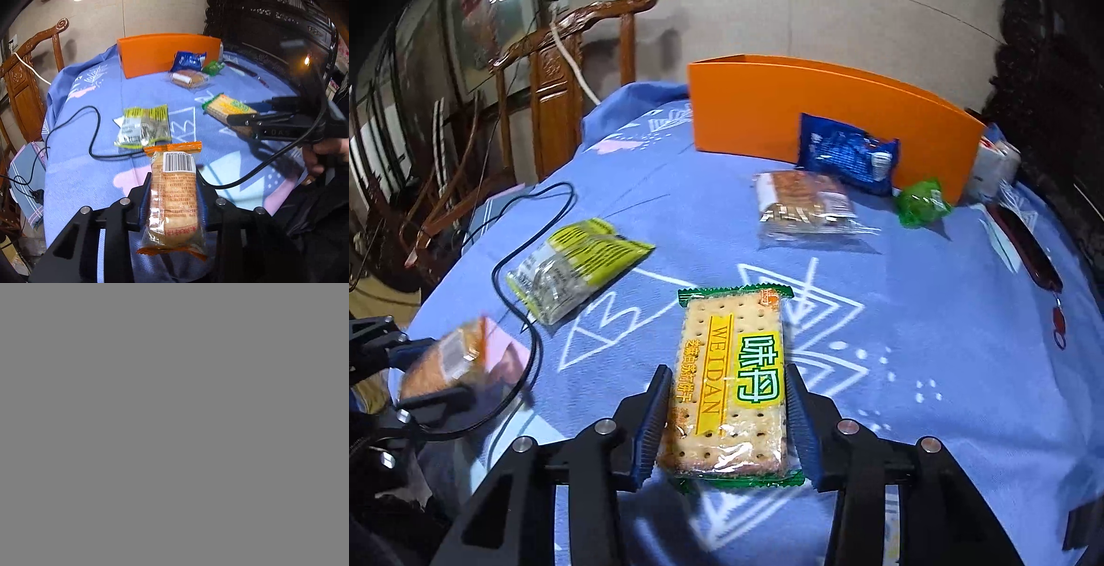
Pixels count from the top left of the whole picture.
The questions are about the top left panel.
Checking: how far is the orange-edged biscuit pack at (174, 196) from my camera right now (inches)? 3.7 in
What's the depth of the blue tablecloth at (87, 174) in this frame (inches)? 6.0 in
Distance of pixel (254, 101) from the lens (inches)? 11.0 in
How long would a straight line from the orange-edged biscuit pack at (174, 196) to pixel (189, 168) be (inches)? 1.1 in
